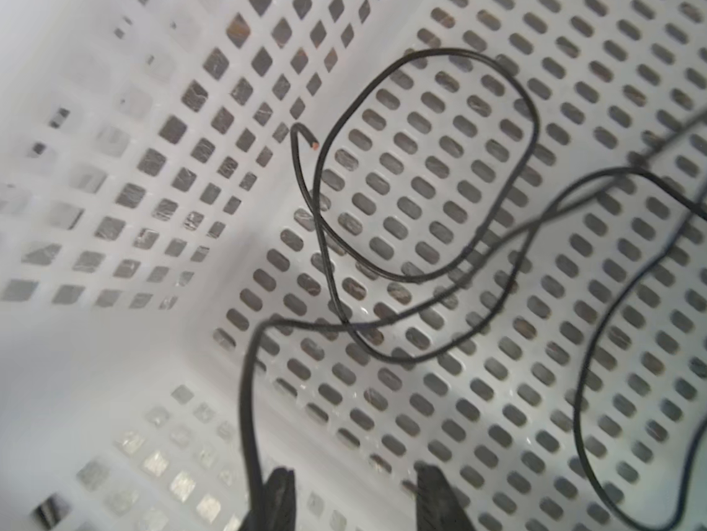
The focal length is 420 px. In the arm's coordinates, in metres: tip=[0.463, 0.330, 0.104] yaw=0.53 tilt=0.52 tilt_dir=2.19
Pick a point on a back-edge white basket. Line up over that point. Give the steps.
Back-edge white basket: at (52, 63)
Going straight down, the gripper lands at: (359, 395)
Gap right in the image ~ -0.057 m
Gap up in the image ~ 0.083 m
Image right, in the arm's axes = (cos(yaw), sin(yaw)) = (cos(0.53), sin(0.53)) = (0.863, 0.506)
Image up, in the arm's axes = (-sin(yaw), cos(yaw)) = (-0.506, 0.863)
Move = gap right * image right + gap up * image up = -0.057 * (0.863, 0.506) + 0.083 * (-0.506, 0.863) = (-0.091, 0.043) m
Goal = tip + move = (0.463, 0.330) + (-0.091, 0.043) = (0.372, 0.373) m
Length of the move = sqrt((-0.091)**2 + 0.043**2) = 0.101 m
Lined up already (within 0.02 m)? 0.101 >= 0.02, so no
